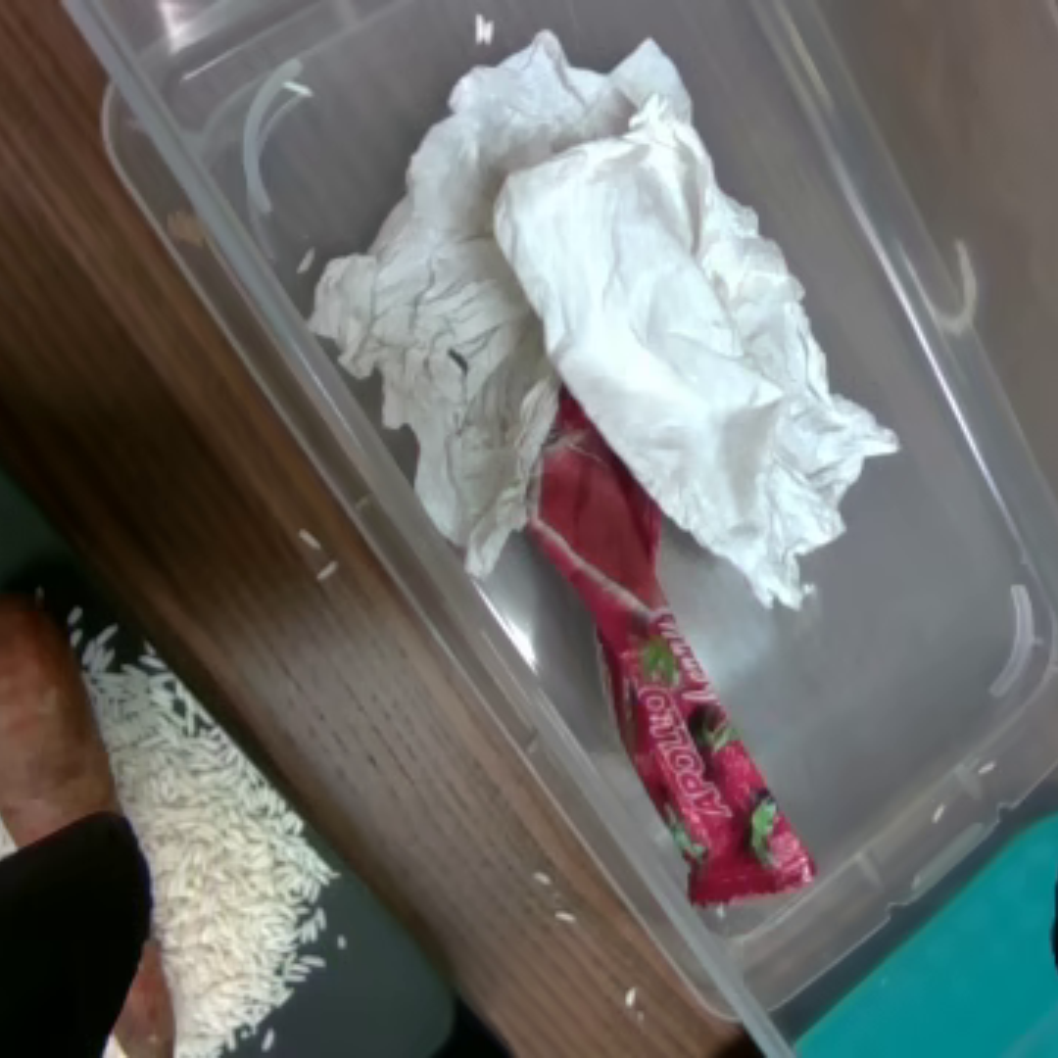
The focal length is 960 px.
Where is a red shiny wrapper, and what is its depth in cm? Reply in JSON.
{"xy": [674, 706], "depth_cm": 22.0}
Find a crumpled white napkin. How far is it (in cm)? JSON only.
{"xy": [603, 295], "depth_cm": 22.6}
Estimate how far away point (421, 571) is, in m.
0.26
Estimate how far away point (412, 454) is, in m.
0.25
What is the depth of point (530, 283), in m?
0.22
